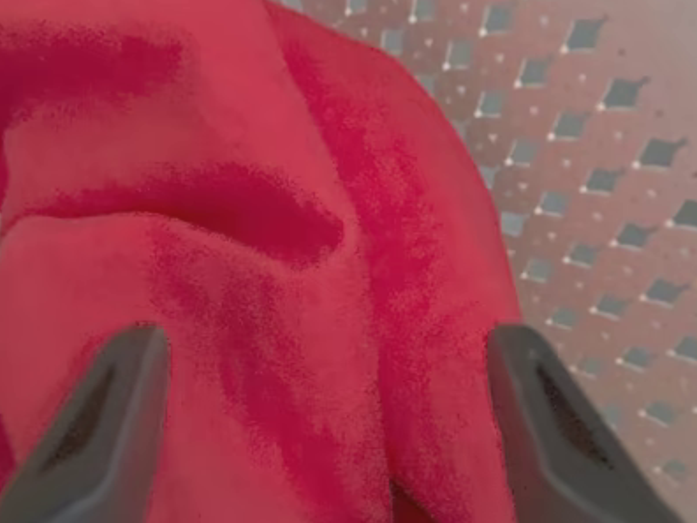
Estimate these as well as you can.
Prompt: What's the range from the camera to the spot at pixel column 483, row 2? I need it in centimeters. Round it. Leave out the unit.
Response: 16

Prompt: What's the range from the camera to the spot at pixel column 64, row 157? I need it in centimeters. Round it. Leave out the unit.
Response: 14

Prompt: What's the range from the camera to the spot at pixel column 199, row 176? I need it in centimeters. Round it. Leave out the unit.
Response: 13

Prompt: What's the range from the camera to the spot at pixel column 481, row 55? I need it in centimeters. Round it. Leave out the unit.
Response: 16

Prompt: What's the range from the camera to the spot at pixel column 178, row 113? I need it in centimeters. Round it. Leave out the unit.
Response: 13

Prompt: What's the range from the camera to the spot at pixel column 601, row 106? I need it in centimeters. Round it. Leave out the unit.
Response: 15

